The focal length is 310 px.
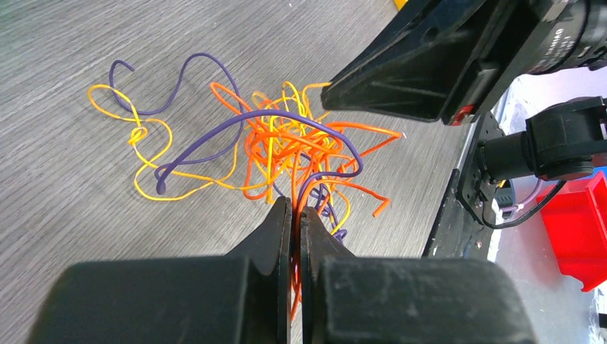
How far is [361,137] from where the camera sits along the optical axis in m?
0.33

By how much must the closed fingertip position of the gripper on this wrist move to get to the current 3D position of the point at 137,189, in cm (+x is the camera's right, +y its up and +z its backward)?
(-10.3, 0.8, -4.8)

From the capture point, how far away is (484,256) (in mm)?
414

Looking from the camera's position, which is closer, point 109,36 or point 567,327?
point 109,36

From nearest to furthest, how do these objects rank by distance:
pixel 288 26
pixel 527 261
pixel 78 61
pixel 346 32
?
pixel 78 61 → pixel 288 26 → pixel 346 32 → pixel 527 261

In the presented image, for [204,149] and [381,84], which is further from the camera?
[204,149]

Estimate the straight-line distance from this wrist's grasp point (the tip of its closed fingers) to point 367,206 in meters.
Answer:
0.18

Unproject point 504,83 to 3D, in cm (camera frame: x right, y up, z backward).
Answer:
(11.3, 5.0, -17.3)

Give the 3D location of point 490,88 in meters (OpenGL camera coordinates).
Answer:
(0.108, 0.049, -0.178)

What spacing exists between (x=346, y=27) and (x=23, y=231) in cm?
33.8

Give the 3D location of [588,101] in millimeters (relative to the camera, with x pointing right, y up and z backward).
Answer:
(324, 81, -349)

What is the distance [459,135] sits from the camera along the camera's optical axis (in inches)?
17.83

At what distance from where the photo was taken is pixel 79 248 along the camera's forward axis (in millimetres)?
174

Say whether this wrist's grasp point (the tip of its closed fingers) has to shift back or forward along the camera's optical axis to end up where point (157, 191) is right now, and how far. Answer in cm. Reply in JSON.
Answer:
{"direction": "forward", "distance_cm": 4.9}

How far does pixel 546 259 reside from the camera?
535 millimetres

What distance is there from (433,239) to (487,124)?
0.811 ft

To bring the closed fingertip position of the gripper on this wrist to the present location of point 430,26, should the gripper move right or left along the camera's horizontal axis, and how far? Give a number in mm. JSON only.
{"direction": "right", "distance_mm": 72}

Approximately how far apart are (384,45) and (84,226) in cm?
20.7

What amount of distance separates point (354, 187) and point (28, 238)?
0.790ft

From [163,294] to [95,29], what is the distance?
23.6cm

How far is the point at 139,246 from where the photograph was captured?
191 millimetres

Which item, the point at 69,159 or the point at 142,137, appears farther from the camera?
the point at 142,137

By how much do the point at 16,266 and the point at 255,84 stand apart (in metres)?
0.20

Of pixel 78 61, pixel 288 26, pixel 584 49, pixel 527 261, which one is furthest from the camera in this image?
pixel 527 261

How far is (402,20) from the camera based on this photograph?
0.18 m

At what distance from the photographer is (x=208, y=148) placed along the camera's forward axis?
230 mm

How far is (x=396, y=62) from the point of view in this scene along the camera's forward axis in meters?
0.18
